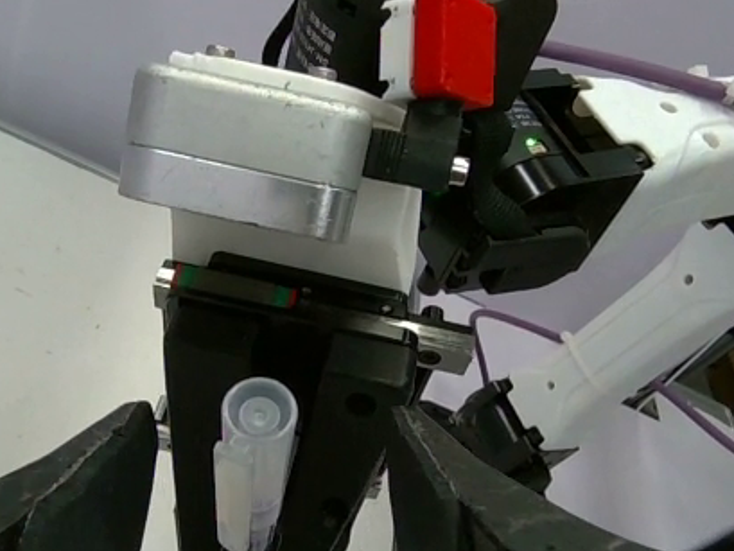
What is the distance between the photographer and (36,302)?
0.574 m

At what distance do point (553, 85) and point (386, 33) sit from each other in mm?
185

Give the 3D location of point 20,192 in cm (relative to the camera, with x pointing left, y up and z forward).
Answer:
(33.0, 8.0, 65.0)

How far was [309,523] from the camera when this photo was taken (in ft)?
0.566

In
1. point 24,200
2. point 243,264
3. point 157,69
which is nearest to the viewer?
point 157,69

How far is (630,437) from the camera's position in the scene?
2.854 ft

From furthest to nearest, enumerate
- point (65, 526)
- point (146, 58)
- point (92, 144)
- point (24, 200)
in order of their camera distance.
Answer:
point (92, 144) → point (146, 58) → point (24, 200) → point (65, 526)

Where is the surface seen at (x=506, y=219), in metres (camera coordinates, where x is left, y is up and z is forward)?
(-0.048, 0.019, 0.257)

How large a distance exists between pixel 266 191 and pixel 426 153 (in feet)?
0.096

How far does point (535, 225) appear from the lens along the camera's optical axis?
0.262 metres

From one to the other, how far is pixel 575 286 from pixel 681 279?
394 mm

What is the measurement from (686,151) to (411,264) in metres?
0.180

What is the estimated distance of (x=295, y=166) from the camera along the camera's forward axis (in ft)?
0.393

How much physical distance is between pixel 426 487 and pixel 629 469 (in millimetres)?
798

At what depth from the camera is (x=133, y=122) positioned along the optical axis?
0.119 meters

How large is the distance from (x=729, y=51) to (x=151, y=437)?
675mm

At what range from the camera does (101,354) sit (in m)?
0.571

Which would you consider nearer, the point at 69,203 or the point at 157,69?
the point at 157,69

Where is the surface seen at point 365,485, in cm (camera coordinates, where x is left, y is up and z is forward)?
(0.0, -5.2, 17.1)

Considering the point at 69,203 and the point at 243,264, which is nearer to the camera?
the point at 243,264

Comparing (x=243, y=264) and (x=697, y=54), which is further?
(x=697, y=54)

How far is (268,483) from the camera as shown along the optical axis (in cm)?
11.2

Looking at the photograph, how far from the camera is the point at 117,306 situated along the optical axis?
616 mm
